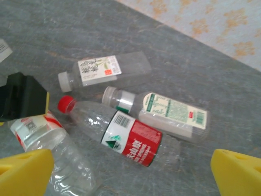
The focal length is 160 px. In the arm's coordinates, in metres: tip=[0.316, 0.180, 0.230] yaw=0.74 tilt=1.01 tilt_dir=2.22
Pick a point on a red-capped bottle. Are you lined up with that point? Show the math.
Red-capped bottle: at (122, 134)
Going straight down, the gripper lands at: (116, 181)
Gap right in the picture: about 0.004 m
Gap up in the picture: about 0.064 m
Picture right, in the arm's axes = (cos(yaw), sin(yaw)) = (cos(0.74), sin(0.74)) = (0.738, 0.674)
Picture up, in the arm's axes = (-sin(yaw), cos(yaw)) = (-0.674, 0.738)
Move = gap right * picture right + gap up * picture up = 0.004 * (0.738, 0.674) + 0.064 * (-0.674, 0.738) = (-0.040, 0.050) m
New position = tip + move = (0.316, 0.180) + (-0.040, 0.050) = (0.276, 0.230) m
Distance to move = sqrt((-0.040)^2 + 0.050^2) = 0.064 m
Lined up (within 0.02 m)? 0.064 >= 0.02, so no
